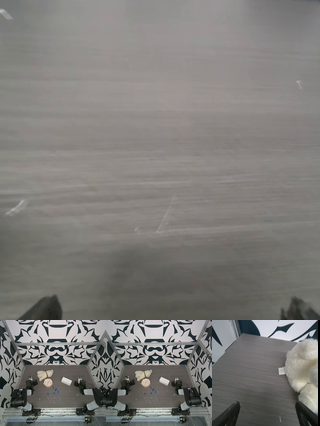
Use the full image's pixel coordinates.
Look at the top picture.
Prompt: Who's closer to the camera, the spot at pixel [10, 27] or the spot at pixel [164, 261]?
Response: spot at pixel [164, 261]

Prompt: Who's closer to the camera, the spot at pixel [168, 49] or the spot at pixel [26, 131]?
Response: spot at pixel [26, 131]

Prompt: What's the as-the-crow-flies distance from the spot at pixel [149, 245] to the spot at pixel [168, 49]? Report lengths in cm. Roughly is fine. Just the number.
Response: 19

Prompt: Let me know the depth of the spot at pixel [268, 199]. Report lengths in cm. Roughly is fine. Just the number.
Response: 17

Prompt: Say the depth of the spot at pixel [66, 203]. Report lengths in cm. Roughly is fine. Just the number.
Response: 16

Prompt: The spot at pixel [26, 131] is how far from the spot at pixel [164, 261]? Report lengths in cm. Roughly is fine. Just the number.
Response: 13

